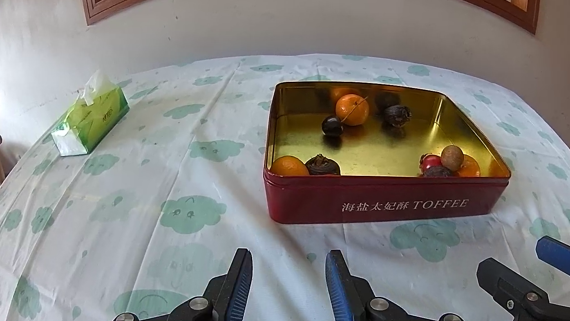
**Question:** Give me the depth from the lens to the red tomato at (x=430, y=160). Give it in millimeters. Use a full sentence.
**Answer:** Looking through the camera, the red tomato at (x=430, y=160) is about 223 millimetres away.

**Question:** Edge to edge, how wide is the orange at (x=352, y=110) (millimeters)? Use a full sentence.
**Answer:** For the orange at (x=352, y=110), the width is 42 millimetres.

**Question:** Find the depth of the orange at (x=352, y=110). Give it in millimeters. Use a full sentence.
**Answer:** In camera coordinates, the orange at (x=352, y=110) has a depth of 283 millimetres.

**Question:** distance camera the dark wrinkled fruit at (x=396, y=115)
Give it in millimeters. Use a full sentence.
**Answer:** The photo places the dark wrinkled fruit at (x=396, y=115) at a depth of 284 millimetres.

